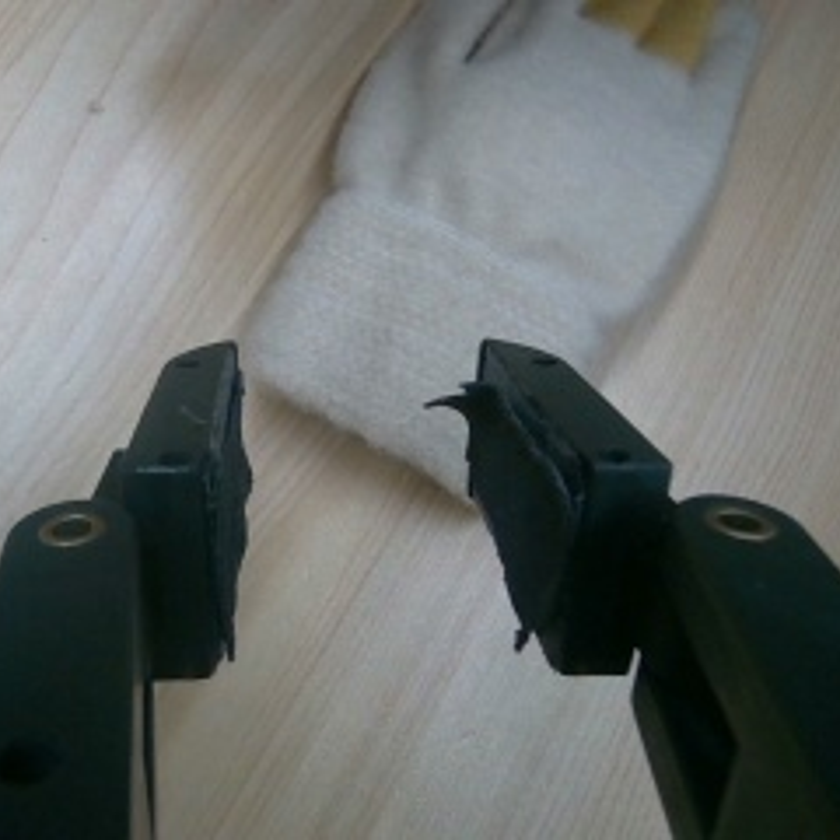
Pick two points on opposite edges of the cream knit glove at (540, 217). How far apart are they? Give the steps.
Real size ≈ 8.9 cm
Endpoints: (344, 120), (667, 281)
Size in pixels = √((667 − 344)² + (281 − 120)²) = 361 px
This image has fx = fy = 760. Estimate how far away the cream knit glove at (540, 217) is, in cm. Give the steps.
Distance from the camera = focal length × real size / size in pixels = 760 × 8.9 / 361 = 18.7 cm
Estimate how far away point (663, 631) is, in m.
0.074
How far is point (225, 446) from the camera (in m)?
0.090
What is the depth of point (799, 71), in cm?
23.4
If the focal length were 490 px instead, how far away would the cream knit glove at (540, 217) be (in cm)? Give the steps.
Distance from the camera = focal length × real size / size in pixels = 490 × 8.9 / 361 = 12.1 cm
